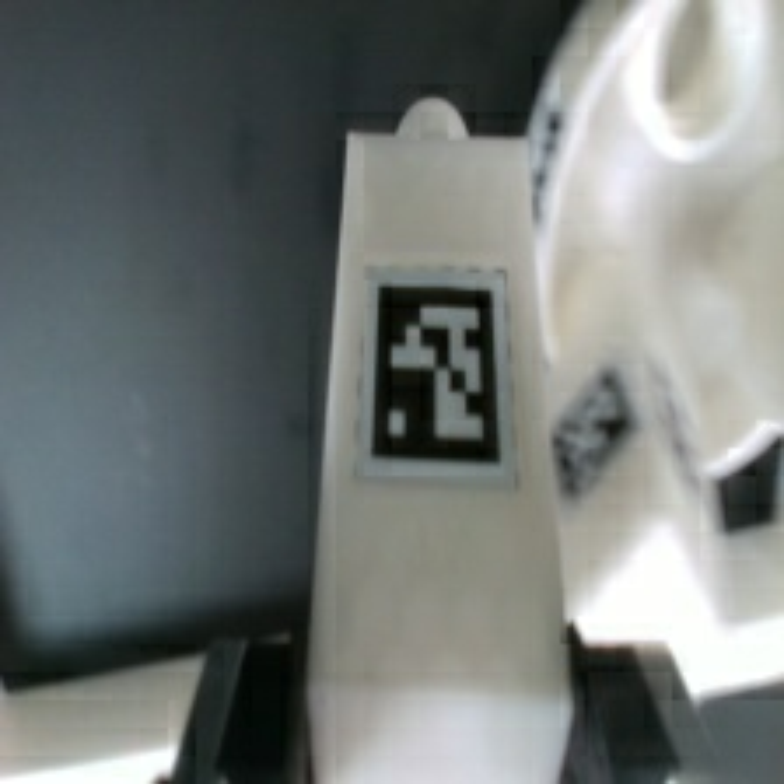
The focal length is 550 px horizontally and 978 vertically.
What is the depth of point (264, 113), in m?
0.19
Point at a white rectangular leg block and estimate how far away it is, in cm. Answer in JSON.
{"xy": [439, 652], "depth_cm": 7.4}
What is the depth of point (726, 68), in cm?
16.5
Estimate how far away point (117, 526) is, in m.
0.24
